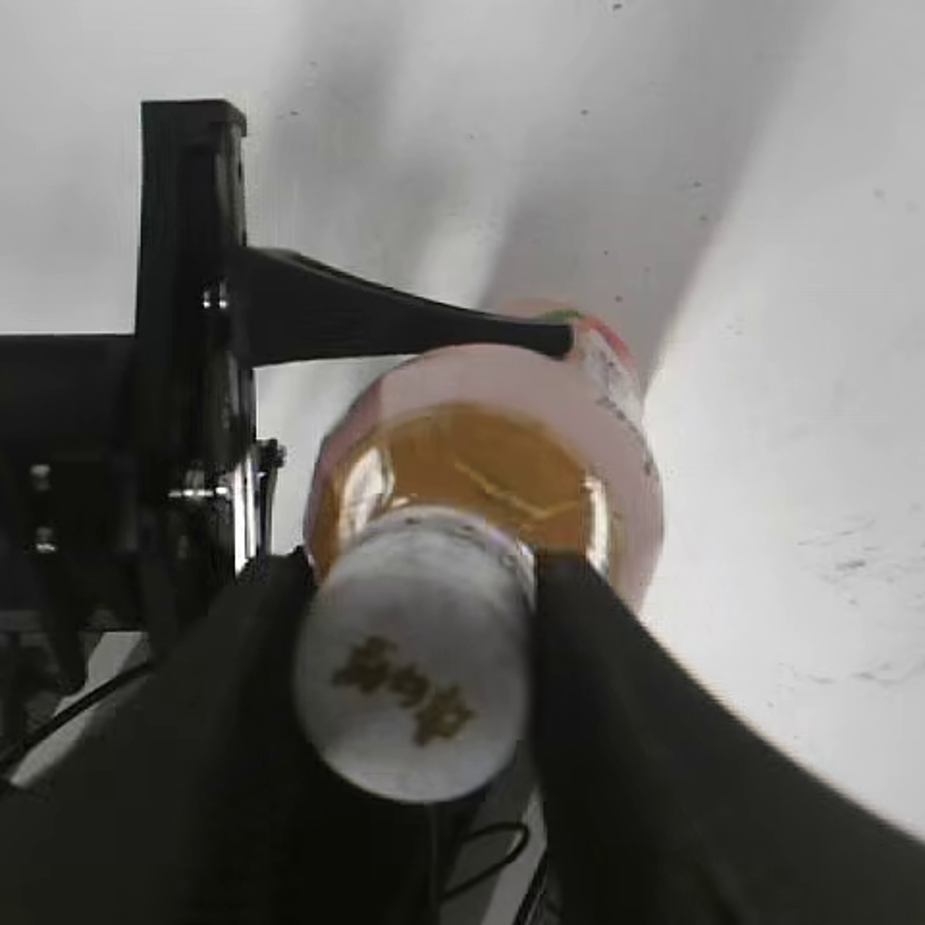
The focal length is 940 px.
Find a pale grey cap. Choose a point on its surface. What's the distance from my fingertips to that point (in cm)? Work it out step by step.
Where the fingertips would meet: pixel (419, 624), depth ≈ 12.1 cm
Pale grey cap: pixel (413, 665), depth ≈ 10.8 cm
Forward = object depth - fingertip depth = 10.8 - 12.1 = -1.3 cm
Right of the fingertips ≈ -0.1 cm
Down from the fingertips ≈ 0.2 cm
Distance = √(forward² + right² + down²) = √((-1.3)² + (-0.1)² + 0.2²) = 1.3 cm
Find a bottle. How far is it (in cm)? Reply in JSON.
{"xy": [486, 453], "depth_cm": 14.4}
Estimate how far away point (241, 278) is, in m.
0.191
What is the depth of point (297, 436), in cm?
34.4
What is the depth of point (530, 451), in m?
0.144
